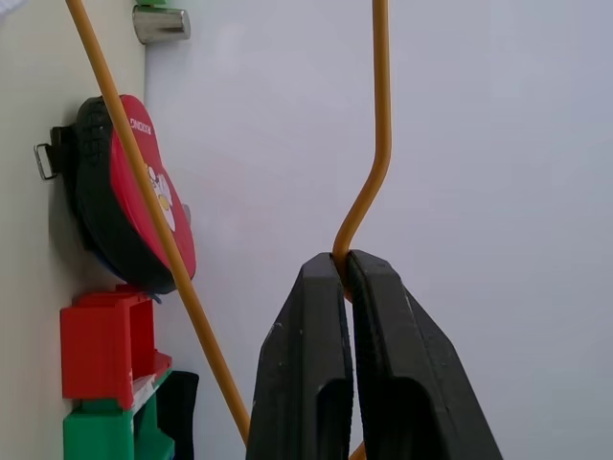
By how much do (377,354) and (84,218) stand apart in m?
0.40

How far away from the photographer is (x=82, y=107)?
41.2 cm

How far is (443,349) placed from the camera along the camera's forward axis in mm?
66

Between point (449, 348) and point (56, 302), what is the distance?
1.503 ft

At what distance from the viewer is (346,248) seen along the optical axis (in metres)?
0.10

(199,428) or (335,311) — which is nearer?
(335,311)

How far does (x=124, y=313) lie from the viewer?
1.367 ft

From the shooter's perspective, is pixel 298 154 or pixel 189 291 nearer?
pixel 189 291

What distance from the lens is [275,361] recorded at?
0.06 meters

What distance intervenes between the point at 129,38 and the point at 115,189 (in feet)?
1.08

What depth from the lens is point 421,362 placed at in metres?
0.06

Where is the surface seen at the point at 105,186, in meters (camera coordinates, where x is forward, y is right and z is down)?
(0.379, -0.199, -0.045)

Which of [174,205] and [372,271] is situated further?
[174,205]

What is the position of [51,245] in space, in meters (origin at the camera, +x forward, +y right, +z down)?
(0.397, -0.267, 0.016)

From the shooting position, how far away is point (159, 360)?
0.55m

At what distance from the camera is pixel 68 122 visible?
41.9 centimetres

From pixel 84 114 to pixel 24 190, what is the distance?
104 mm

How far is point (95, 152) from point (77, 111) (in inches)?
3.50

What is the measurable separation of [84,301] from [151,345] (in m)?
0.16

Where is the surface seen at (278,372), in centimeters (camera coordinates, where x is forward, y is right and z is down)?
(6.2, -0.4, 2.3)

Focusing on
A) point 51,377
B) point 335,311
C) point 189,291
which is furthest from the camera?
point 51,377

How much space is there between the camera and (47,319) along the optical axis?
1.299 feet

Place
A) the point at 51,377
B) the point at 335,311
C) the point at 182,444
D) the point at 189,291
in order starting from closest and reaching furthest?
the point at 335,311 < the point at 189,291 < the point at 51,377 < the point at 182,444
